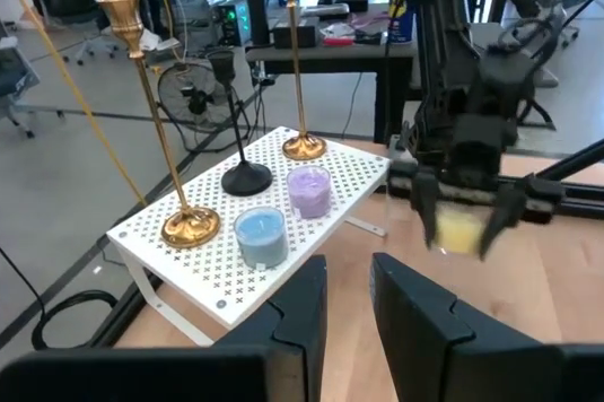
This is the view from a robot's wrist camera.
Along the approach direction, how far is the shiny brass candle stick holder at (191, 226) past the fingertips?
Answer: 27.9 centimetres in the pointing direction.
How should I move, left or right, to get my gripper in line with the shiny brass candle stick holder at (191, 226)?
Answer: I'm going with left.
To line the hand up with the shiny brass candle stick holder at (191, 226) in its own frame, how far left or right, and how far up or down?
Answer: The gripper should go 14.6 centimetres to the left and 11.0 centimetres down.
